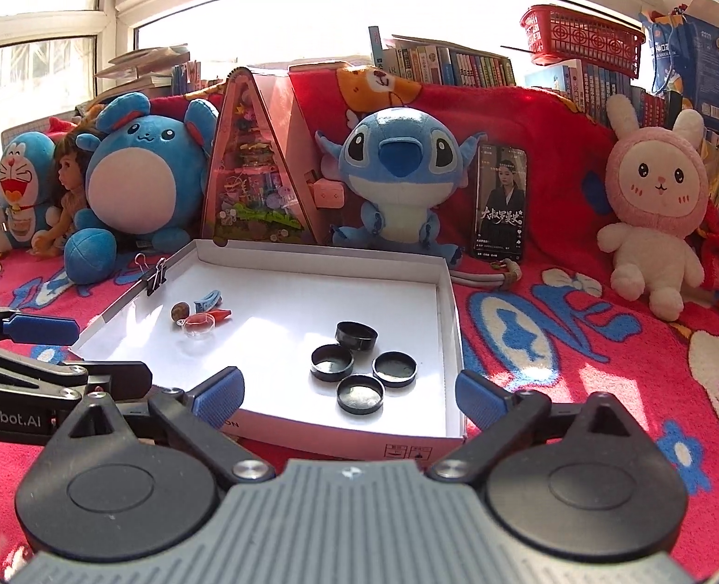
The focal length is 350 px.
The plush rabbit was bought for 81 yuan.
(1) Tell me which of the spot at pixel <144, 360> and the red basket located at <579, 33> sits nearer to the lens. Answer in a sentence.
Solution: Between the red basket located at <579, 33> and the spot at pixel <144, 360>, the nearer to the camera turns out to be the spot at pixel <144, 360>.
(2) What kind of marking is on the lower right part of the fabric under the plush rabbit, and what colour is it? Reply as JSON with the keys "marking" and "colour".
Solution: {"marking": "flower", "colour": "blue"}
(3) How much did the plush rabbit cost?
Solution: 81 yuan
(4) please estimate depth for the phone located at <501, 200>
Answer in a sentence.
Solution: The distance between the lens and the phone located at <501, 200> is 43.5 centimetres.
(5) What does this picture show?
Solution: A robot gripper faces a shallow white box holding black round caps and a few small items, with plush toys and books lined up behind it.
(6) Please determine how far apart the brown nut located at <180, 311> and the red basket located at <579, 33> are. Answer in a sentence.
Solution: A straight line from the brown nut located at <180, 311> to the red basket located at <579, 33> would be 66.2 centimetres long.
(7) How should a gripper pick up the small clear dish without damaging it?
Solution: Gently, by the rim
(8) Quick one: depth of the black binder clip located at <155, 277>? Answer in a sentence.
Solution: In this image, the depth of the black binder clip located at <155, 277> is roughly 31.7 centimetres.
